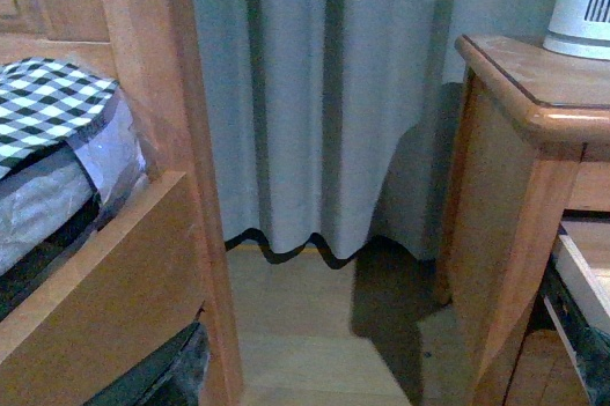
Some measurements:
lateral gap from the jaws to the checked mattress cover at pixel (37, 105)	24.9 cm left
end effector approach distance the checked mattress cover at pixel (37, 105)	28.3 cm
